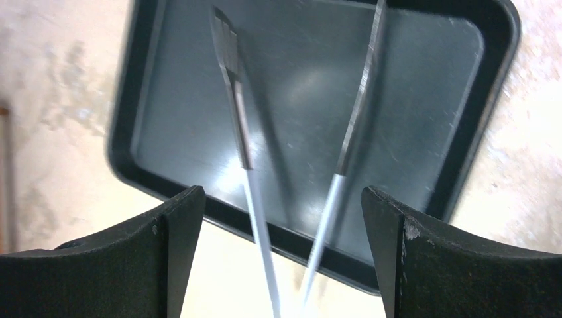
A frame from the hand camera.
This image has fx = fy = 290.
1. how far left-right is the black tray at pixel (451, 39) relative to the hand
13.3 cm to the right
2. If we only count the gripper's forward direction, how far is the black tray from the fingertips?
13.6 cm
